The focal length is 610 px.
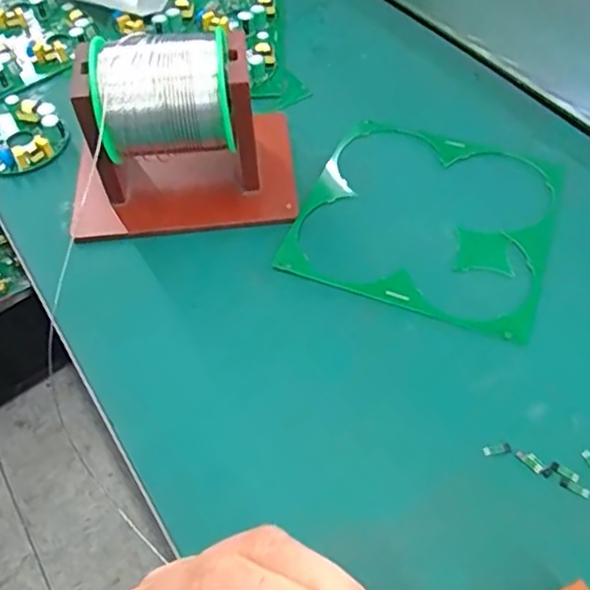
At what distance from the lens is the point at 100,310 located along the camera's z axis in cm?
34.7

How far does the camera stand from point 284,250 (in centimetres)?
36.1

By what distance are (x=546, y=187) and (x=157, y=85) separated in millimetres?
244

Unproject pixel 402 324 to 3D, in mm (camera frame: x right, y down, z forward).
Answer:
(58, 16, 333)

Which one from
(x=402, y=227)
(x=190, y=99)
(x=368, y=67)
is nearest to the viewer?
(x=190, y=99)

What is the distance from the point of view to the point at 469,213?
37.6cm

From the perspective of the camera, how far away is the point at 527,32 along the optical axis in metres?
0.479

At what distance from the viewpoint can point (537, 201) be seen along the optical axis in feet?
1.243

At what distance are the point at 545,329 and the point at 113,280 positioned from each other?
24.2cm

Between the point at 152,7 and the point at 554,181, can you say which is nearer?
the point at 554,181

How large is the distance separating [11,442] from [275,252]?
92.2cm

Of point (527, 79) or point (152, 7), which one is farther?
point (152, 7)

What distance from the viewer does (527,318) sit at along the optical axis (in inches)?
12.96

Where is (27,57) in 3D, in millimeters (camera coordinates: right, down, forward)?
(-212, -188, 482)

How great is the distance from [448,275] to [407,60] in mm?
211

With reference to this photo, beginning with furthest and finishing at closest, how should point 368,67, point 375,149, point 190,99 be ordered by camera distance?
point 368,67 → point 375,149 → point 190,99

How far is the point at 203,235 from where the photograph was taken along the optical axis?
370 mm

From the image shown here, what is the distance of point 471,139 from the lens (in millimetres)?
416

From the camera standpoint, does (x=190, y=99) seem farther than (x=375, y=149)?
No

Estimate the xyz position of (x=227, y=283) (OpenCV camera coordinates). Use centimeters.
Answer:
(-3.9, -0.7, 35.5)

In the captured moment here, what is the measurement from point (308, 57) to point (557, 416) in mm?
327

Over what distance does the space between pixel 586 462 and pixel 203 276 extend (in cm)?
22.1

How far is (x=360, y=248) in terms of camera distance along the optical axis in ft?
1.184
